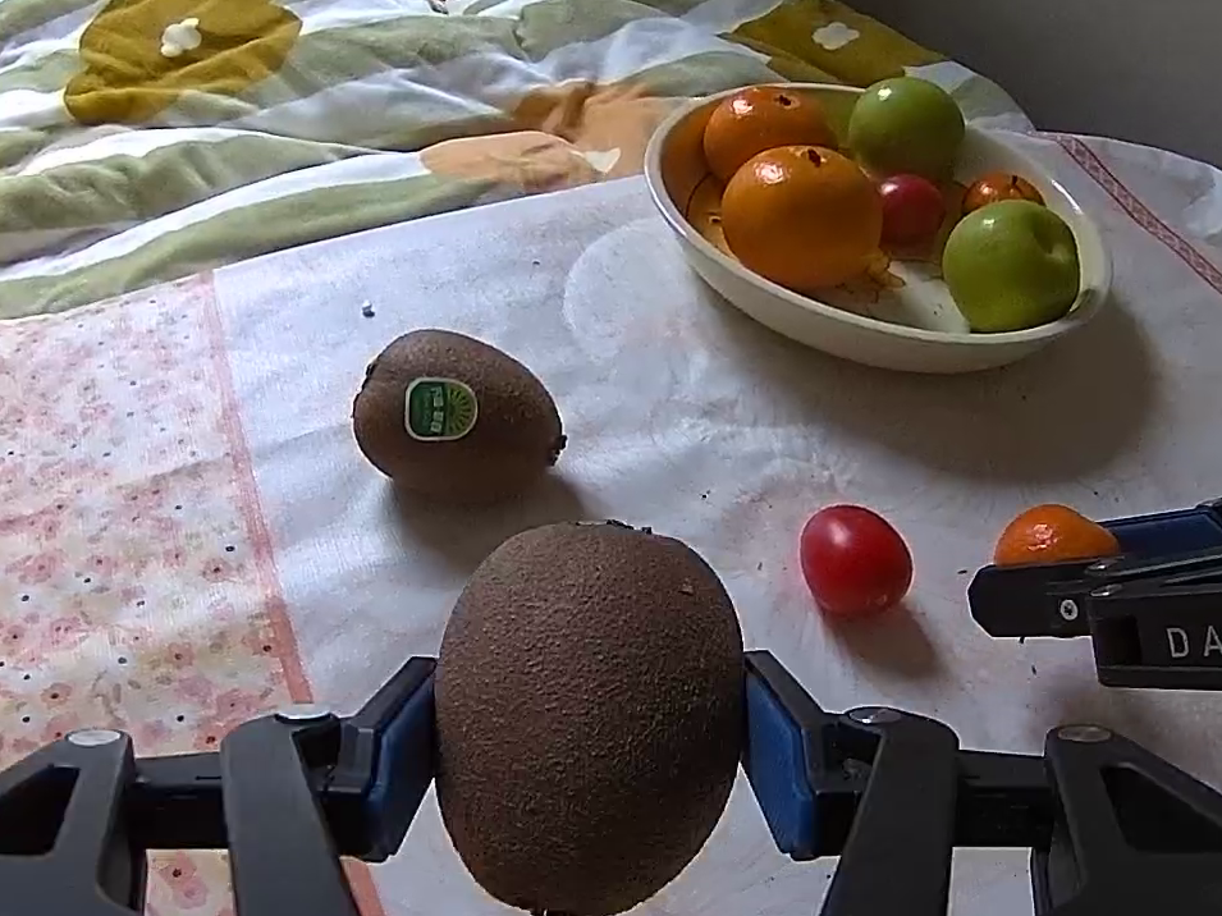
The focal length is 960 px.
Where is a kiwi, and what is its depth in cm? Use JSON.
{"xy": [589, 672], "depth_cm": 12.5}
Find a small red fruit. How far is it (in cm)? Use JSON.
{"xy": [851, 557], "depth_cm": 25.7}
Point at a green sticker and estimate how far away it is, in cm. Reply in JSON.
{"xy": [439, 407], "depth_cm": 26.8}
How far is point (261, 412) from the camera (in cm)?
31.4
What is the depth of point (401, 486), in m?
0.29
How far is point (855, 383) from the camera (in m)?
0.34
